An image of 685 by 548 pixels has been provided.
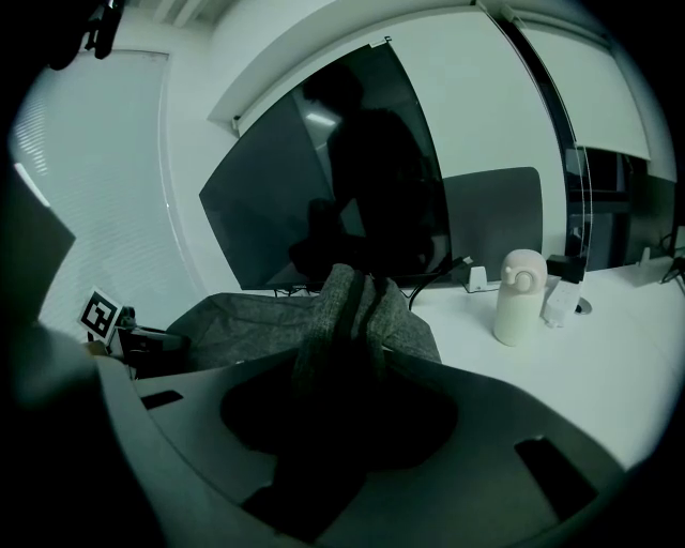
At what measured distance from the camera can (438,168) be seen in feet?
0.53

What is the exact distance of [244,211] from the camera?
0.33 m

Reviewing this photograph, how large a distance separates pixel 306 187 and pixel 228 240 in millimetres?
334

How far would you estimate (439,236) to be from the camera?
0.20 m

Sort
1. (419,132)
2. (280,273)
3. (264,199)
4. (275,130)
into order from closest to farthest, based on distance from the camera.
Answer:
(419,132) → (275,130) → (264,199) → (280,273)

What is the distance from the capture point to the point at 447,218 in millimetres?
185

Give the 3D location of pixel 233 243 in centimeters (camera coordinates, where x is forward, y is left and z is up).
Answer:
(41.1, 31.5, 8.3)

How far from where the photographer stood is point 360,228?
240 mm

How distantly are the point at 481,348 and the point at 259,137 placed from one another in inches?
20.12

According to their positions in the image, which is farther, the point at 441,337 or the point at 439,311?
the point at 439,311

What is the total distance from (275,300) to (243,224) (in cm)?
21.7

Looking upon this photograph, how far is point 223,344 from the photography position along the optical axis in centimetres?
23.8

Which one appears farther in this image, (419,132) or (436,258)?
(436,258)

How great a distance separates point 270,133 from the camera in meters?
0.21

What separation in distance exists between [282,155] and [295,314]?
0.27 m

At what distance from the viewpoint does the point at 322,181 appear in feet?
0.74

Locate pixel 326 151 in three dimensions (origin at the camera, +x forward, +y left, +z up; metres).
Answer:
(0.201, 0.023, 0.174)
